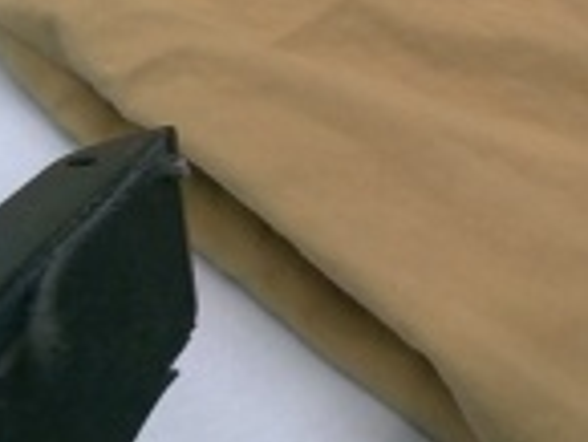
(1) what is distance of the spot at (310,314) to the camera
Use cm. Digits only.
Solution: 17.0
(2) Depth reading at the spot at (168,326)? Use cm. Digits only.
Solution: 9.8
(3) What's the depth to the spot at (403,184)? Use cm. Digits only.
Solution: 18.2
